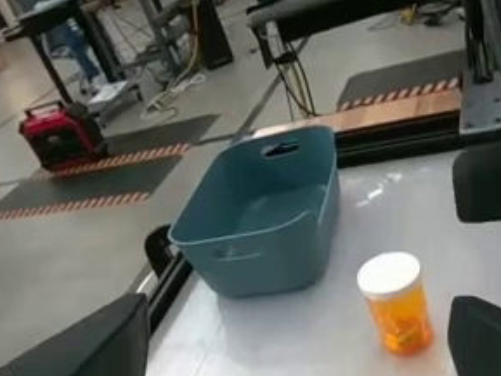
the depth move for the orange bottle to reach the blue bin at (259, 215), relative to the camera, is farther
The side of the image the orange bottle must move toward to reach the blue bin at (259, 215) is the left.
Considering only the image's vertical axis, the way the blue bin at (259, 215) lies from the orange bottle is up.
